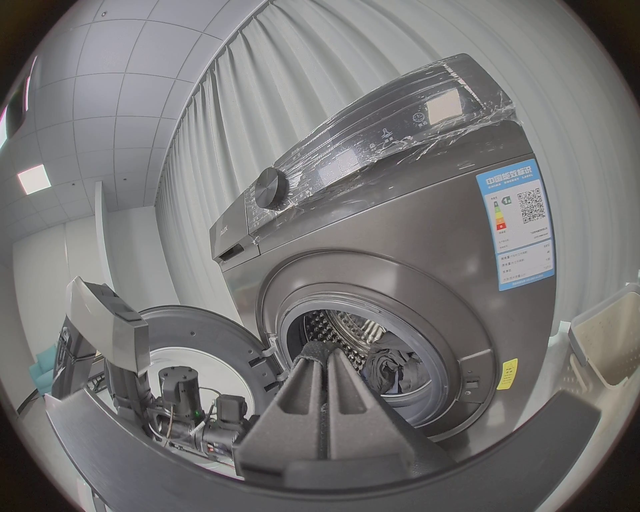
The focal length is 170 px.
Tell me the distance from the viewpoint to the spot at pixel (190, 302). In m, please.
~2.324 meters.

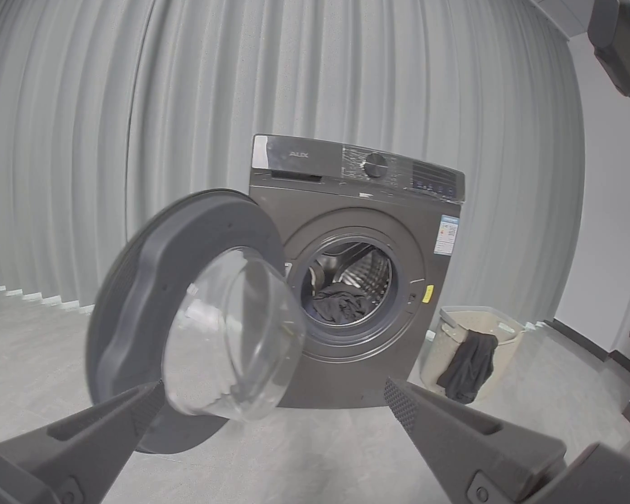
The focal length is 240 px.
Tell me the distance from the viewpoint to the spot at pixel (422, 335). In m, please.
~0.727 meters.

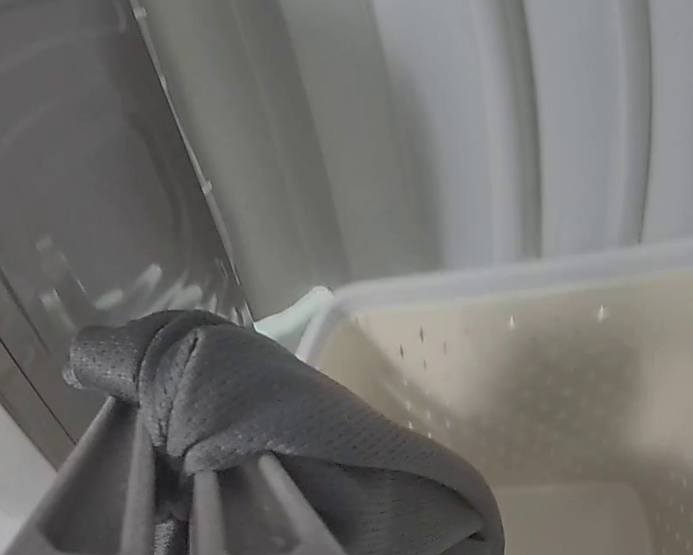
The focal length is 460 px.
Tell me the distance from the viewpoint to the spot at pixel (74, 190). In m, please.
~0.355 meters.

